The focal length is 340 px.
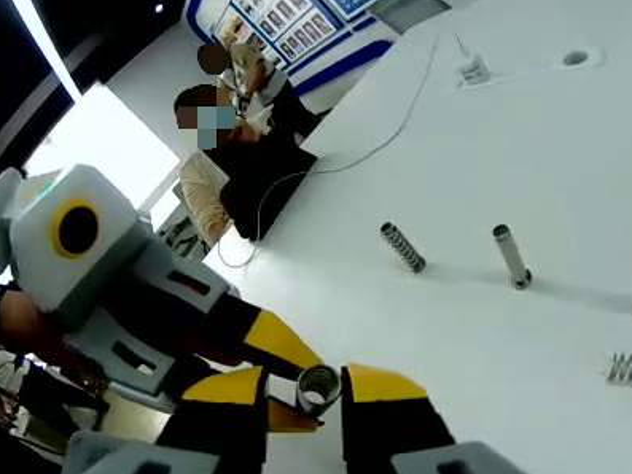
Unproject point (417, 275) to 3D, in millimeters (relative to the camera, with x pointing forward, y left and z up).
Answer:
(297, -93, -37)

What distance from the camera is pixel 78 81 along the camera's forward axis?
329.9 centimetres

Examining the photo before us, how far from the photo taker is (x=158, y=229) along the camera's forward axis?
196.1 centimetres

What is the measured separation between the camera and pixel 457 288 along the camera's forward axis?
10.02 inches

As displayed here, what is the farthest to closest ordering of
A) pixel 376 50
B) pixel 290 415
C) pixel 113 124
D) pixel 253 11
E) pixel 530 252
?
1. pixel 113 124
2. pixel 253 11
3. pixel 376 50
4. pixel 530 252
5. pixel 290 415

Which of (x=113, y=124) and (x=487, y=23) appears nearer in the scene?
(x=487, y=23)

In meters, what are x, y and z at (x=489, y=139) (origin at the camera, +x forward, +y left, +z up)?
(0.343, -0.205, 0.111)

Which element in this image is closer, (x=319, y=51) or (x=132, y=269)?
(x=132, y=269)

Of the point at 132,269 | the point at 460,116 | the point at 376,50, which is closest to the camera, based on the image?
the point at 132,269

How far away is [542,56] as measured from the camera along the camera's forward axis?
0.354 m

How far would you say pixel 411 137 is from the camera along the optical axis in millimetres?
478

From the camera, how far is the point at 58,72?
87.60 inches

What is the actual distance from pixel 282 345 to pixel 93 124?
4666 mm

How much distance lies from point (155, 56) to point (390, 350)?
16.300ft

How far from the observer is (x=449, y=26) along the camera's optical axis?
29.00 inches

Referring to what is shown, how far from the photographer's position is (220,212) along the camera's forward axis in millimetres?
1119

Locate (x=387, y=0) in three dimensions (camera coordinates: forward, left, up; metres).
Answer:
(1.290, -0.357, 1.124)

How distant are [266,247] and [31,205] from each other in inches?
18.79

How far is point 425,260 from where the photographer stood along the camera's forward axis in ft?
0.992

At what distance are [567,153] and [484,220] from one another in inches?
4.28

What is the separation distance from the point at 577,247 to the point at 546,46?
37.4 centimetres

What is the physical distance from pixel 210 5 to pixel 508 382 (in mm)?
4400

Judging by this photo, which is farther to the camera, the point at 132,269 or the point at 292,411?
the point at 132,269
